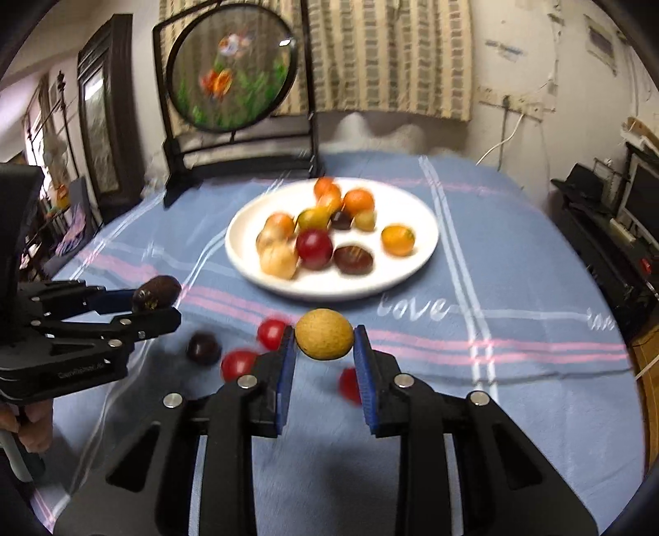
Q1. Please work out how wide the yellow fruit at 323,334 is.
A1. about 2.7 cm

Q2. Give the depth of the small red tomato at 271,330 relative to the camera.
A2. about 18.9 cm

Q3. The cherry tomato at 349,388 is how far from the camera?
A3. about 15.6 cm

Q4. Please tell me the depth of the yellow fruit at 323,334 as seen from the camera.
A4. about 11.0 cm

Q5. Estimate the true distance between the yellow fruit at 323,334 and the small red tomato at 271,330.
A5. about 9.1 cm

